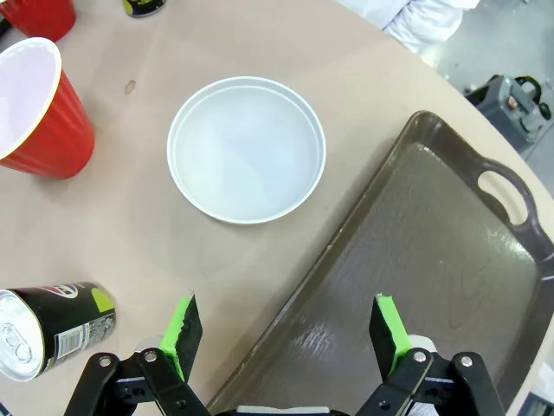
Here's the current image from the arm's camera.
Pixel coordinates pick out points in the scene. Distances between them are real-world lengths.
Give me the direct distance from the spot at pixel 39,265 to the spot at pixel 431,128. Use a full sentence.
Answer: The segment joining the spot at pixel 39,265 and the spot at pixel 431,128 has a length of 0.393 m.
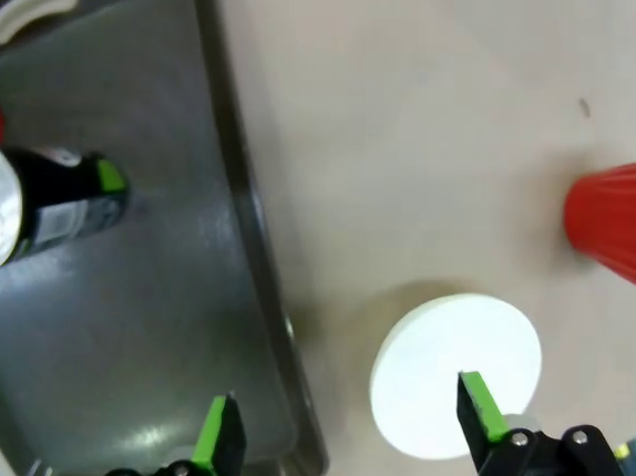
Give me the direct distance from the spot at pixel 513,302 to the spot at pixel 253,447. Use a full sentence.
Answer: The segment joining the spot at pixel 513,302 and the spot at pixel 253,447 has a length of 0.220 m.
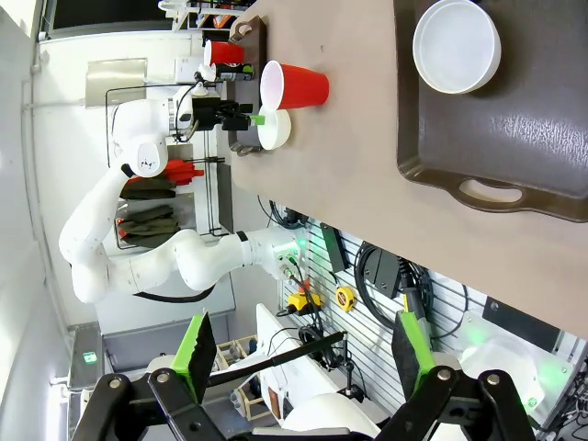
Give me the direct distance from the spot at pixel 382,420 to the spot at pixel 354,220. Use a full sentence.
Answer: The segment joining the spot at pixel 382,420 and the spot at pixel 354,220 has a length of 0.580 m.
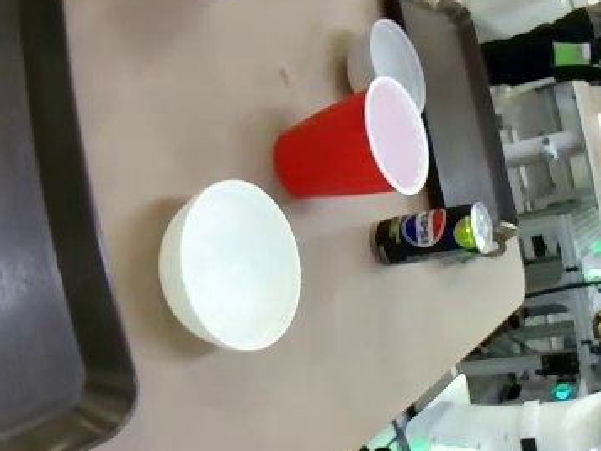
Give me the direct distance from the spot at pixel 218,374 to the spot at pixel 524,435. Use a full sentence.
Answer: The segment joining the spot at pixel 218,374 and the spot at pixel 524,435 has a length of 0.617 m.
